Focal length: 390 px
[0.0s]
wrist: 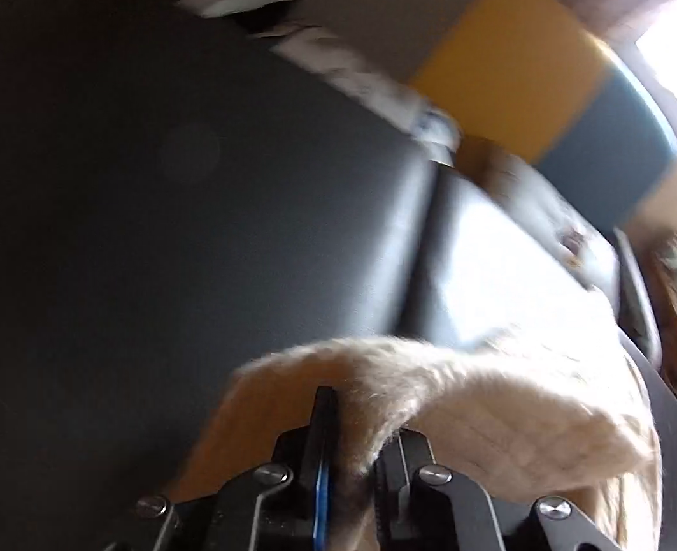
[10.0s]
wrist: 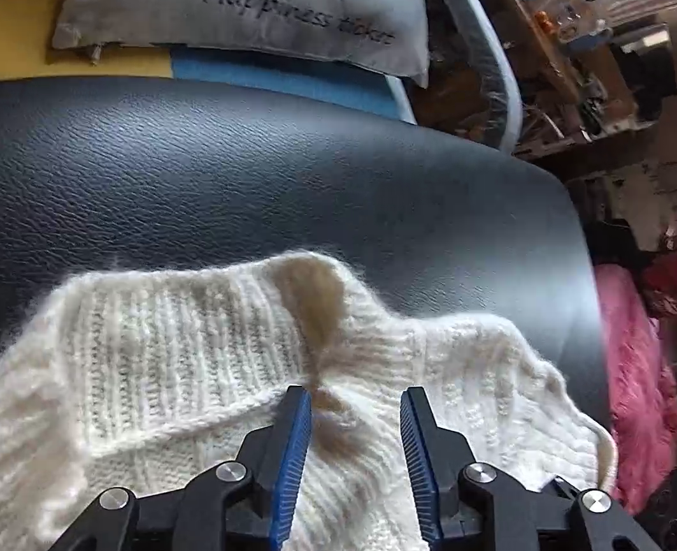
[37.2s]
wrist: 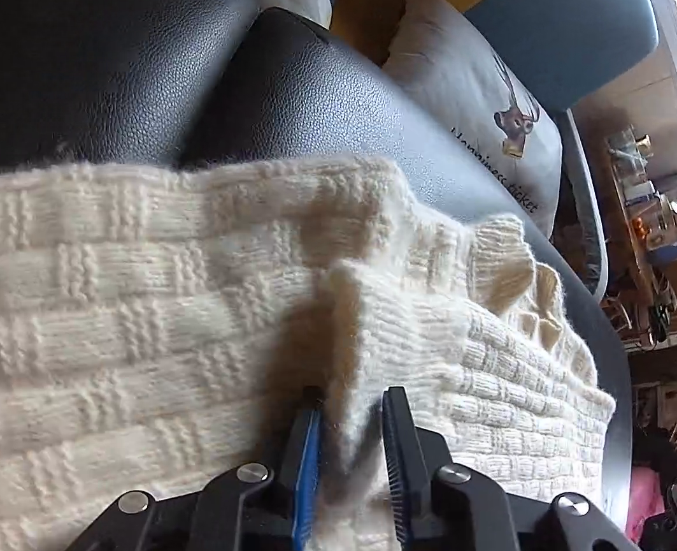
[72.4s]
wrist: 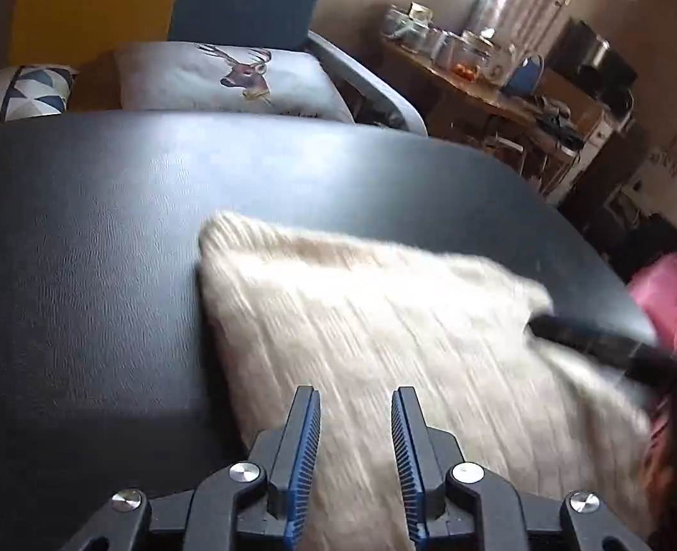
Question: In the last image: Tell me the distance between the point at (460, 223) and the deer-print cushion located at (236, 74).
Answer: Roughly 0.550 metres

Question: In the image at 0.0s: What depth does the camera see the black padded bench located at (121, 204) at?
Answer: Roughly 0.231 metres

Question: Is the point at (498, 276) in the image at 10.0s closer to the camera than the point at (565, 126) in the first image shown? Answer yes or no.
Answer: Yes

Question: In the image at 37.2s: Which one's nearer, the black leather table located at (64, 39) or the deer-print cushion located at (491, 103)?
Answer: The black leather table

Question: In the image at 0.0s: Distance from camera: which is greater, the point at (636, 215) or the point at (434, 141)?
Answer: The point at (636, 215)

